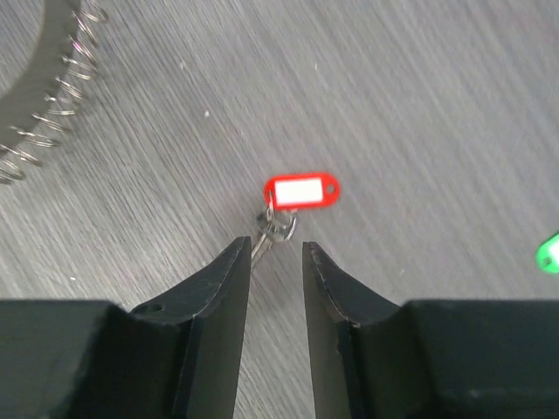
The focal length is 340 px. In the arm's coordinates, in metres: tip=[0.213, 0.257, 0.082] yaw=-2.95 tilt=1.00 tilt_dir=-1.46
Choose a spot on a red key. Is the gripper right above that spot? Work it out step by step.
Red key: at (301, 191)
Going straight down, the gripper lands at: (262, 250)
Gap right in the picture ≈ 0.024 m
Gap up in the picture ≈ 0.036 m
Picture right, in the arm's axes = (cos(yaw), sin(yaw)) = (cos(-2.95), sin(-2.95)) = (-0.982, -0.190)
Picture up, in the arm's axes = (-sin(yaw), cos(yaw)) = (0.190, -0.982)
Move = gap right · picture right + gap up · picture up = 0.024 · (-0.982, -0.190) + 0.036 · (0.190, -0.982) = (-0.017, -0.040) m
Goal = tip + move = (0.213, 0.257) + (-0.017, -0.040) = (0.196, 0.217) m
Length of the move = √((-0.017)² + (-0.040)²) = 0.043 m
Lined up (within 0.02 m)? 0.043 ≥ 0.02, so no
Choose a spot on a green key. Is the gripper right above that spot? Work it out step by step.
Green key: at (544, 264)
Going straight down, the gripper lands at: (262, 250)
Gap right in the picture ≈ 0.195 m
Gap up in the picture ≈ -0.008 m
Picture right, in the arm's axes = (cos(yaw), sin(yaw)) = (cos(-2.95), sin(-2.95)) = (-0.982, -0.190)
Picture up, in the arm's axes = (-sin(yaw), cos(yaw)) = (0.190, -0.982)
Move = gap right · picture right + gap up · picture up = 0.195 · (-0.982, -0.190) + (-0.008) · (0.190, -0.982) = (-0.193, -0.029) m
Goal = tip + move = (0.213, 0.257) + (-0.193, -0.029) = (0.020, 0.228) m
Length of the move = √((-0.193)² + (-0.029)²) = 0.195 m
Lined up (within 0.02 m)? 0.195 ≥ 0.02, so no
